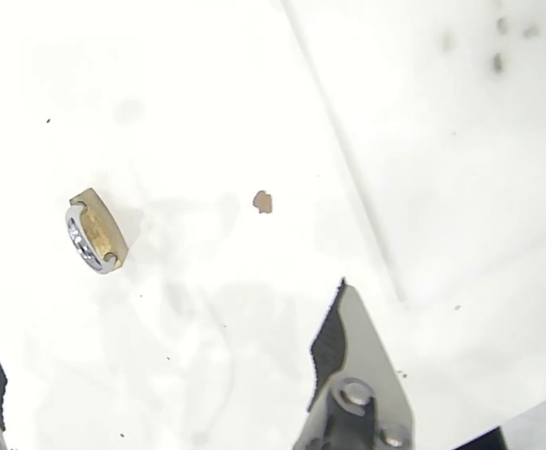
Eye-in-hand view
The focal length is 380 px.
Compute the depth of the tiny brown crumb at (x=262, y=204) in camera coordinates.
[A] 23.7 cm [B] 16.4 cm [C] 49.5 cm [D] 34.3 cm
[A]
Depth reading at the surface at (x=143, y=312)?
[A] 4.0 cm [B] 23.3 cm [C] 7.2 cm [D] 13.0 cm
[B]
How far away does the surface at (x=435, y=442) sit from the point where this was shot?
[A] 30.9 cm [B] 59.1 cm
[A]
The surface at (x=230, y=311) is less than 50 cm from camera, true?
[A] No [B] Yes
[B]
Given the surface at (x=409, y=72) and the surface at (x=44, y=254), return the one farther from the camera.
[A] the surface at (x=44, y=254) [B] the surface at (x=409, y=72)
[B]
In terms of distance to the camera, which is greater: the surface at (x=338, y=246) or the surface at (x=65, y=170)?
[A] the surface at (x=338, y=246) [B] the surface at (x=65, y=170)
[A]
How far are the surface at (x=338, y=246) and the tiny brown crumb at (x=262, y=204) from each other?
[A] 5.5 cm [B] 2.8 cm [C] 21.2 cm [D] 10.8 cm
[A]
